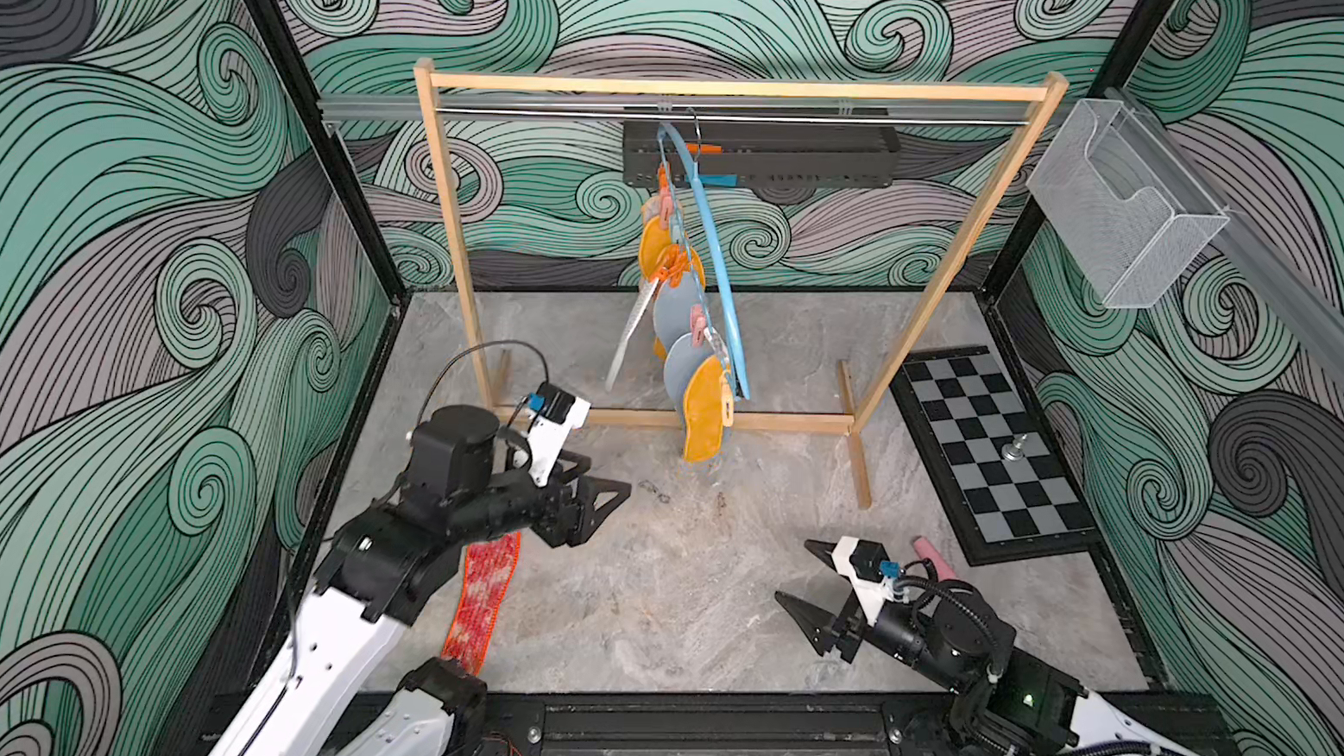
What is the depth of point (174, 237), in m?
0.72
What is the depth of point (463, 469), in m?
0.52
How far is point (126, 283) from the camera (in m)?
0.65
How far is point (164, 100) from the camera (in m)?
0.70
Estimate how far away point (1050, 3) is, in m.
0.87
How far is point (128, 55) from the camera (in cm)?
66.1
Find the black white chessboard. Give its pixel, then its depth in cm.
(999, 484), 92.5 cm
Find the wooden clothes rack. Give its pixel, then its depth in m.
(852, 418), 0.991 m
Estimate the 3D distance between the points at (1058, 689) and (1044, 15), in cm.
84.8
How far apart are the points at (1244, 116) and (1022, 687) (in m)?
0.70
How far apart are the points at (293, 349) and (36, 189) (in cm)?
41.3
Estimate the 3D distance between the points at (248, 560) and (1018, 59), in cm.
130.2
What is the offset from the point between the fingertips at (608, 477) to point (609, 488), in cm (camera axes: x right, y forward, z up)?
0.6, -5.5, 0.1
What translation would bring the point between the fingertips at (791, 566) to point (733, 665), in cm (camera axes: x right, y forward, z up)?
-6.3, 6.0, -14.9
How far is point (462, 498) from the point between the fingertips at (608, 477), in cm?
18.0
